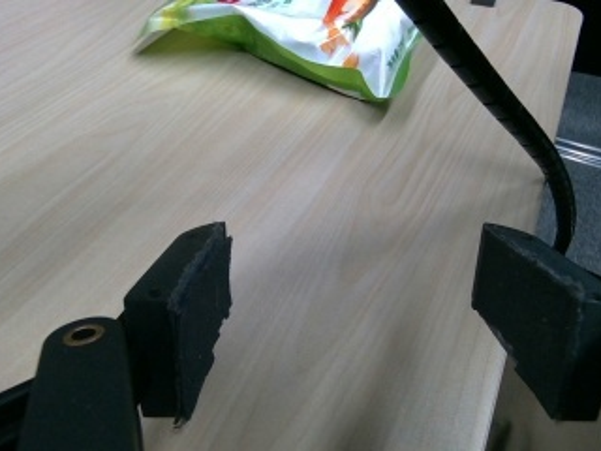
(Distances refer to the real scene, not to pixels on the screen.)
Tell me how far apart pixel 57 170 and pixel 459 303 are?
0.23m

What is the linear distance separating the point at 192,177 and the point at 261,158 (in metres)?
0.04

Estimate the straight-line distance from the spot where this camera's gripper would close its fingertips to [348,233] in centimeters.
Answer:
8.4

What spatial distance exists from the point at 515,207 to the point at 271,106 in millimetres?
159

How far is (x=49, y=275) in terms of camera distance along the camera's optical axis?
0.19 meters

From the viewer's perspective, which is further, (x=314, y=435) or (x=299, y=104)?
(x=299, y=104)

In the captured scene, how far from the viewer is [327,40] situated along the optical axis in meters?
0.26

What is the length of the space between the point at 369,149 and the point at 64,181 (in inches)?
6.75

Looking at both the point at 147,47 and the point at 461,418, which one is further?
the point at 147,47

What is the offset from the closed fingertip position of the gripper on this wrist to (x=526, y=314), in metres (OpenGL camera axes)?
(0.031, -0.010, 0.033)

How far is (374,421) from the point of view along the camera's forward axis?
0.14 metres

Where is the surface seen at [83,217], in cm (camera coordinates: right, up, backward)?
(-11.1, 0.4, -21.2)

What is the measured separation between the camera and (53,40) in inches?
13.39

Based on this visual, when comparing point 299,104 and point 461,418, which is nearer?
point 461,418

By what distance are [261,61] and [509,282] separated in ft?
0.87

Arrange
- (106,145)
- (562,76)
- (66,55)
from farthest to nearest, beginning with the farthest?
1. (66,55)
2. (562,76)
3. (106,145)

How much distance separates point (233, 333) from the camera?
0.17 metres

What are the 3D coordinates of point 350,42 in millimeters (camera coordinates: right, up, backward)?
(31, 115, -254)

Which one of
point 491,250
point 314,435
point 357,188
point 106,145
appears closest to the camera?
point 491,250

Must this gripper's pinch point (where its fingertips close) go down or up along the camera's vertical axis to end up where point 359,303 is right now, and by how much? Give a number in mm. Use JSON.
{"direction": "down", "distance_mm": 26}

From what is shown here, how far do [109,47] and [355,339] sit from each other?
0.30m

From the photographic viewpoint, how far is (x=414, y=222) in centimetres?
19.9

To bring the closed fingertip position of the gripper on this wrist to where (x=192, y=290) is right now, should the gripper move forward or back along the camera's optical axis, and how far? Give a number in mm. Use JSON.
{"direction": "back", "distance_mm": 35}

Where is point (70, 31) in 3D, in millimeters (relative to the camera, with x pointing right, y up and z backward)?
(-194, 164, -351)

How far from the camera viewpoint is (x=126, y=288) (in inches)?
7.23

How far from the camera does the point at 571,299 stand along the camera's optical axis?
0.07m

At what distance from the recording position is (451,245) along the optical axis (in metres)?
0.19
